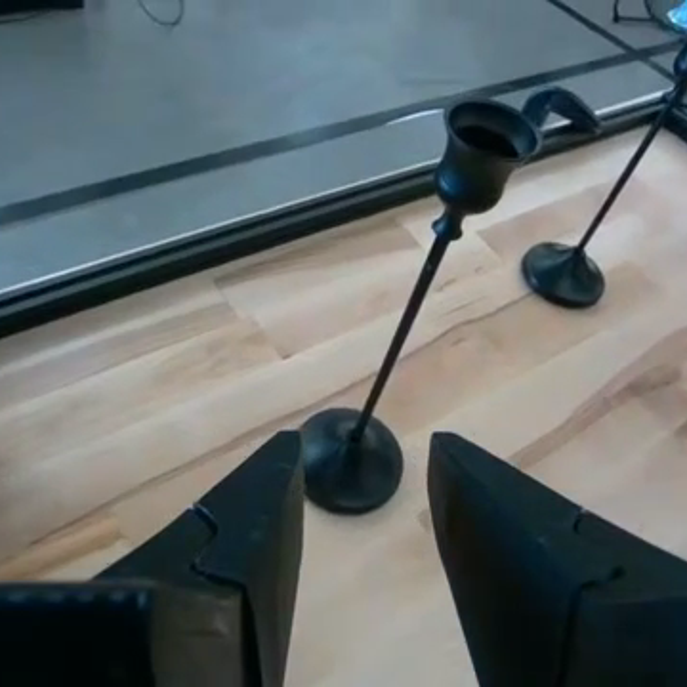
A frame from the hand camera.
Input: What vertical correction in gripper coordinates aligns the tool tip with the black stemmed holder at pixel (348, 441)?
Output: Go 11.9 centimeters down.
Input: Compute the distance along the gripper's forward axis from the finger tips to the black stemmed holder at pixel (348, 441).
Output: Around 22.6 centimeters forward.
